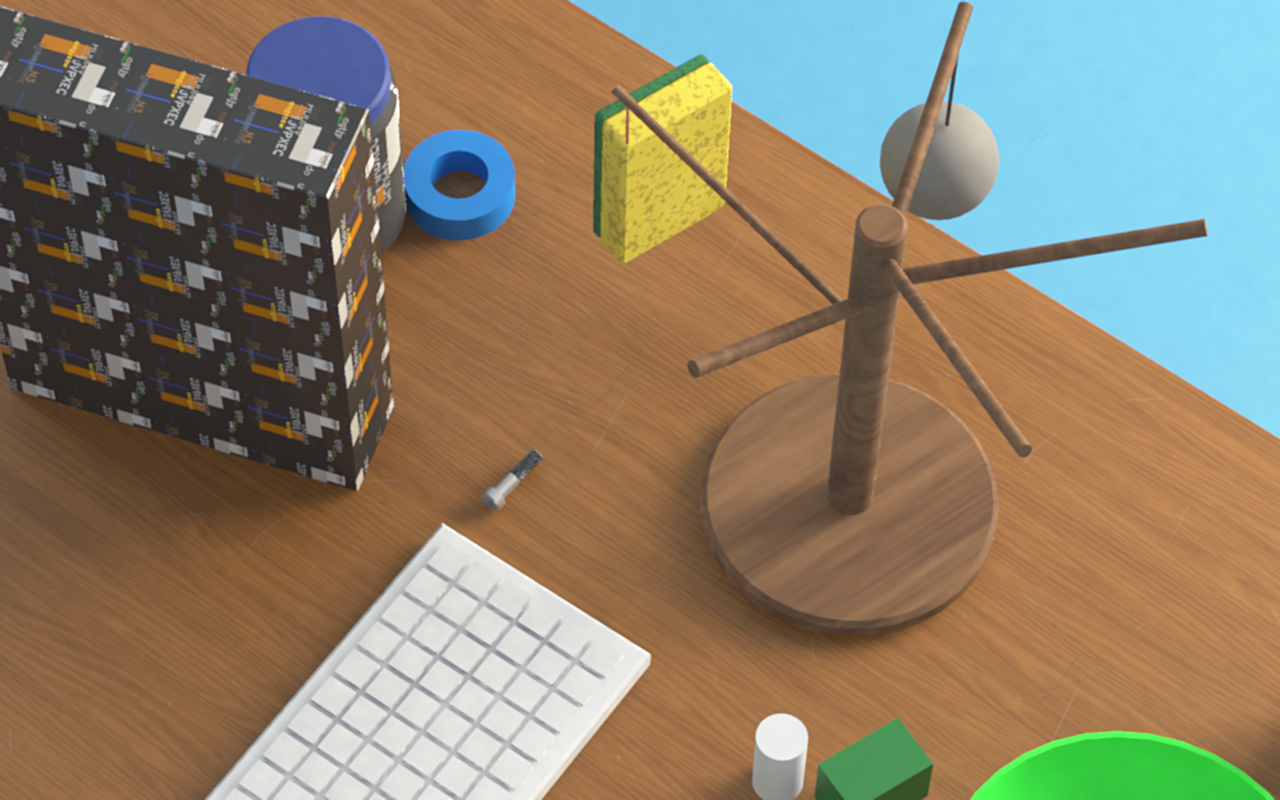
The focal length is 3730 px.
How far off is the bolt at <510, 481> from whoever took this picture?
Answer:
roughly 1.92 m
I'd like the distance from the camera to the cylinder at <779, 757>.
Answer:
roughly 1.79 m
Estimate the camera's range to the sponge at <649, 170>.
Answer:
roughly 1.82 m
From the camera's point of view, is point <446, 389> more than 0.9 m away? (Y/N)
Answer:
Y
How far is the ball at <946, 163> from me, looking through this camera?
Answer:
roughly 1.87 m
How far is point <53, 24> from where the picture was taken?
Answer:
roughly 1.75 m
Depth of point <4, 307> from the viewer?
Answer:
roughly 1.89 m
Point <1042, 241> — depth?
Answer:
roughly 2.79 m
